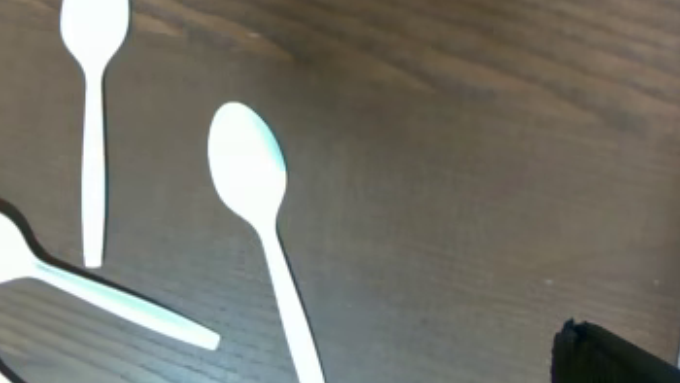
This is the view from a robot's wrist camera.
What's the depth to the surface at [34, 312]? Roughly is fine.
approx. 31 cm
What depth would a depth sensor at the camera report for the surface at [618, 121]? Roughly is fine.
approx. 34 cm
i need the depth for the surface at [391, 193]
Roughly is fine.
approx. 33 cm
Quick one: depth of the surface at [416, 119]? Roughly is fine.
approx. 33 cm
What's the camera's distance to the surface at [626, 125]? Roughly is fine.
approx. 34 cm
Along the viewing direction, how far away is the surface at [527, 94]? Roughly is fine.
approx. 34 cm
